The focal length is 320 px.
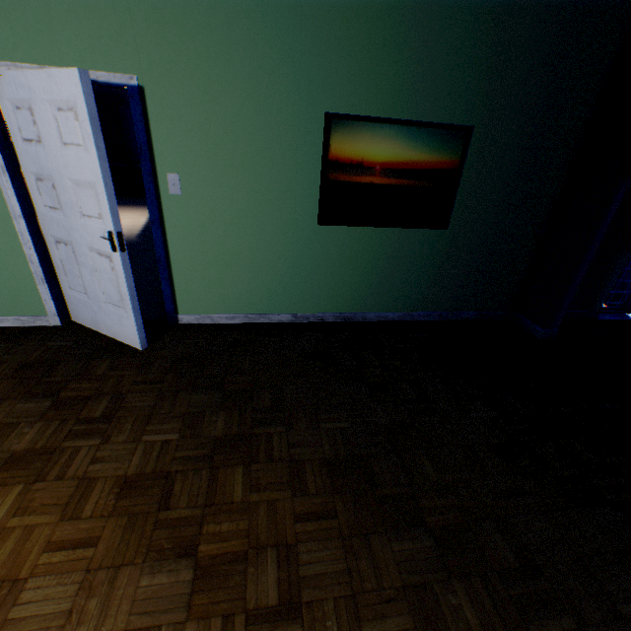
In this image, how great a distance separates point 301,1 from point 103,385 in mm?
3452

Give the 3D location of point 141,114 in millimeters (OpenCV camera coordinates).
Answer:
(-1448, -1669, 2625)

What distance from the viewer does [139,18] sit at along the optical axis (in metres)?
2.37

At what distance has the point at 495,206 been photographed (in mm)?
3484

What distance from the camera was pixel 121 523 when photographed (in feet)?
5.58

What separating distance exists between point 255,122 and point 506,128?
2440 millimetres

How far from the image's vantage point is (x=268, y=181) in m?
3.03

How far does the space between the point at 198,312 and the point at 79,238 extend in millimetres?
1263

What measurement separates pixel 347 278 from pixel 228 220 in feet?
4.69

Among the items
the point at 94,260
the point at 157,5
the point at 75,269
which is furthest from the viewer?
the point at 75,269

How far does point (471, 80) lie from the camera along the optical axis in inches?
113

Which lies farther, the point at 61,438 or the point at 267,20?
the point at 267,20

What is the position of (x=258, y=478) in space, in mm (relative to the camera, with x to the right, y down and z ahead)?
(-356, 1025, 1981)

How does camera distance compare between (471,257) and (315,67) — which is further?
(471,257)

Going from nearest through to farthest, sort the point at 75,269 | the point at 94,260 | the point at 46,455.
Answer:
the point at 46,455
the point at 94,260
the point at 75,269

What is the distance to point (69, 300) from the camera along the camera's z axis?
333 cm

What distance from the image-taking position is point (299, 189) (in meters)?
3.10

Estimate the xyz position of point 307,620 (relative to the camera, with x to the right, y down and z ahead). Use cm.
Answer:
(-4, 136, 140)

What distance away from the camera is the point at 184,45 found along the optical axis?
8.13 ft

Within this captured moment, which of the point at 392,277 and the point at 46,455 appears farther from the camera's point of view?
the point at 392,277

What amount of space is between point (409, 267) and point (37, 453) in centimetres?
363

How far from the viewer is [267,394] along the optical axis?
2650mm

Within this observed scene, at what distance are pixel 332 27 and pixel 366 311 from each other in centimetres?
268
